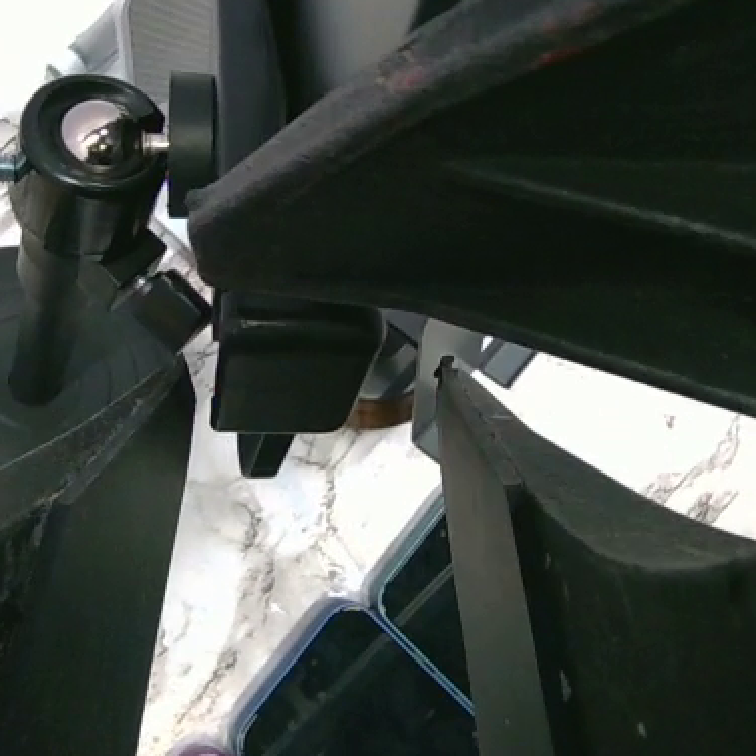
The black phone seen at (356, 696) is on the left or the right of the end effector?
Looks like right.
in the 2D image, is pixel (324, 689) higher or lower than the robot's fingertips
In the 2D image, pixel (324, 689) appears lower than the robot's fingertips.
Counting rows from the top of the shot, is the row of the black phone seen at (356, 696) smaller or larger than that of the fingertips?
The row number is larger for the black phone seen at (356, 696).
